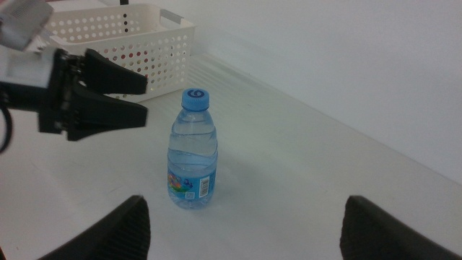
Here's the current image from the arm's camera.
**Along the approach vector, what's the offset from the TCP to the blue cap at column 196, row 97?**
Something like 24.9cm.

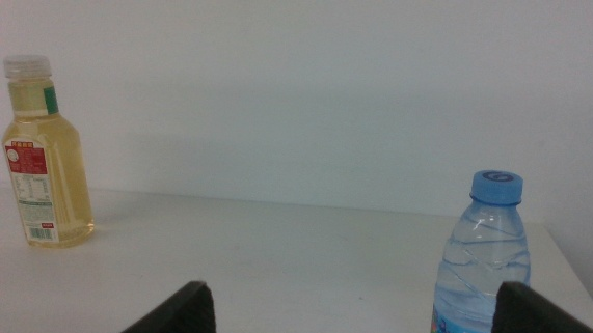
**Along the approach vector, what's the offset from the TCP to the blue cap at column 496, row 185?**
Something like 18.5cm.

